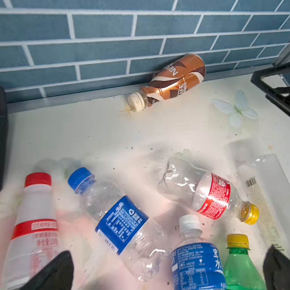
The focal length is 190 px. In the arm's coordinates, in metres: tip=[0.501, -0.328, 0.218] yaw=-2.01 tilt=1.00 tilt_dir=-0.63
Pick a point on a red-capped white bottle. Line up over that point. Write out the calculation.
Red-capped white bottle: pixel (34, 226)
Going straight down, the gripper lands at: (126, 260)
Offset right in the image ~ -0.104 m
Offset up in the image ~ 0.032 m
Image right, in the arm's axes = (cos(yaw), sin(yaw)) = (cos(-2.01), sin(-2.01)) = (-0.425, -0.905)
Image up, in the arm's axes = (-sin(yaw), cos(yaw)) = (0.905, -0.425)
Move = offset right * image right + offset up * image up = -0.104 * (-0.425, -0.905) + 0.032 * (0.905, -0.425) = (0.073, 0.081) m
Target = tip + move = (0.501, -0.328) + (0.073, 0.081) = (0.574, -0.247) m
Distance to move = sqrt(0.073**2 + 0.081**2) = 0.109 m
Lined up already (within 0.02 m)? 0.109 >= 0.02, so no
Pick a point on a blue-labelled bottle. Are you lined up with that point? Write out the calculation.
Blue-labelled bottle: pixel (120, 222)
Going straight down, the gripper lands at: (126, 260)
Offset right in the image ~ -0.011 m
Offset up in the image ~ 0.037 m
Image right, in the arm's axes = (cos(yaw), sin(yaw)) = (cos(-2.01), sin(-2.01)) = (-0.425, -0.905)
Image up, in the arm's axes = (-sin(yaw), cos(yaw)) = (0.905, -0.425)
Move = offset right * image right + offset up * image up = -0.011 * (-0.425, -0.905) + 0.037 * (0.905, -0.425) = (0.038, -0.006) m
Target = tip + move = (0.501, -0.328) + (0.038, -0.006) = (0.539, -0.334) m
Distance to move = sqrt(0.038**2 + (-0.006)**2) = 0.038 m
Lined up (within 0.02 m)? 0.038 >= 0.02, so no
